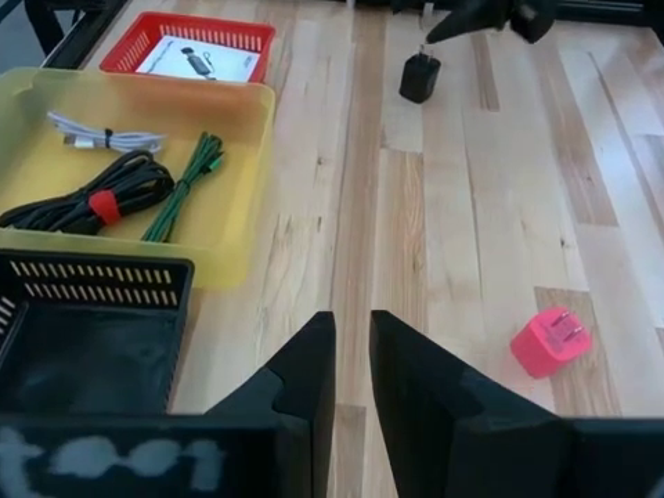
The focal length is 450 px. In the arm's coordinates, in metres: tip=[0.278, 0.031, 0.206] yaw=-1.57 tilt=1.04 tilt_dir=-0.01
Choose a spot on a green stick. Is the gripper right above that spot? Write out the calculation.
Green stick: at (181, 186)
Going straight down, the gripper lands: below the image
Gap right in the image ≈ -0.124 m
Gap up in the image ≈ 0.239 m
Image right, in the arm's axes = (cos(yaw), sin(yaw)) = (cos(-1.57), sin(-1.57)) = (0.001, -1.000)
Image up, in the arm's axes = (-sin(yaw), cos(yaw)) = (1.000, 0.001)
Move = gap right * image right + gap up * image up = -0.124 * (0.001, -1.000) + 0.239 * (1.000, 0.001) = (0.239, 0.124) m
Goal = tip + move = (0.278, 0.031) + (0.239, 0.124) = (0.517, 0.155) m
Length of the move = sqrt(0.239^2 + 0.124^2) = 0.269 m
Lined up (within 0.02 m)? 0.269 >= 0.02, so no
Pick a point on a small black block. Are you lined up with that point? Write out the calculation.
Small black block: at (421, 76)
Going straight down, the gripper lands: below the image
Gap right in the image ≈ 0.104 m
Gap up in the image ≈ 0.391 m
Image right, in the arm's axes = (cos(yaw), sin(yaw)) = (cos(-1.57), sin(-1.57)) = (0.001, -1.000)
Image up, in the arm's axes = (-sin(yaw), cos(yaw)) = (1.000, 0.001)
Move = gap right * image right + gap up * image up = 0.104 * (0.001, -1.000) + 0.391 * (1.000, 0.001) = (0.391, -0.104) m
Goal = tip + move = (0.278, 0.031) + (0.391, -0.104) = (0.669, -0.073) m
Length of the move = sqrt(0.391^2 + (-0.104)^2) = 0.405 m
Lined up (within 0.02 m)? 0.405 >= 0.02, so no
